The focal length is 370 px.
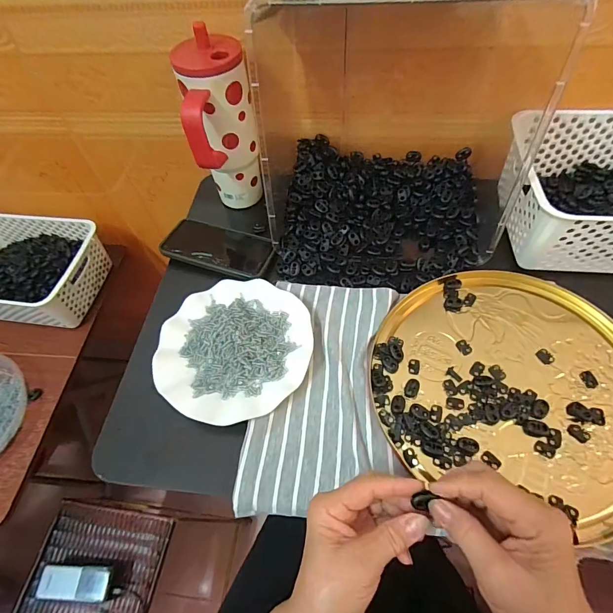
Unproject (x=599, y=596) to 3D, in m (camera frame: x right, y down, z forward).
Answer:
(0.719, 0.713, 0.908)

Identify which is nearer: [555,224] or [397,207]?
[555,224]

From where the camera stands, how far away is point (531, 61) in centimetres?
45.0

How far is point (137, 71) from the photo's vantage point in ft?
1.76

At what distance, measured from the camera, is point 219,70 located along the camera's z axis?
1.395ft

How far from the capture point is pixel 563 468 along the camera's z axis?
0.36 m

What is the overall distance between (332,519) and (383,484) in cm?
4.7

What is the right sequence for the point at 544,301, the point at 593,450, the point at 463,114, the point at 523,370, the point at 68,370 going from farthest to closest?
the point at 68,370 → the point at 463,114 → the point at 544,301 → the point at 523,370 → the point at 593,450

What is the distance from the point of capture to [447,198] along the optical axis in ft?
1.70

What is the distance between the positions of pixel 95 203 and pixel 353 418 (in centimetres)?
69.0

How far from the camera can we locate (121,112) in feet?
1.95

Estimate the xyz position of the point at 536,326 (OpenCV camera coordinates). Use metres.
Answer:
(0.277, 0.025, 0.444)

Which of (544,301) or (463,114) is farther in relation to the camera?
(463,114)

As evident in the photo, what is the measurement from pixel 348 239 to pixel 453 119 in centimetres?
22.2

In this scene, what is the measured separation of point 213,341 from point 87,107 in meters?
0.45

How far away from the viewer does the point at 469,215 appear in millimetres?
507

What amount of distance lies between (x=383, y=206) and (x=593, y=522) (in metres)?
0.42

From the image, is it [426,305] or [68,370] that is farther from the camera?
[68,370]

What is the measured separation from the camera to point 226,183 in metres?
0.56

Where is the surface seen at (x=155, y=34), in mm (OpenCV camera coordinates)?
(-197, -356, 484)

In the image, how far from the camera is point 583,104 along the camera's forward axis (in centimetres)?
51.4

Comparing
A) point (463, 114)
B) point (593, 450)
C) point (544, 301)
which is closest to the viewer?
point (593, 450)

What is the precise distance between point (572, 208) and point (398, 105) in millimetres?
290
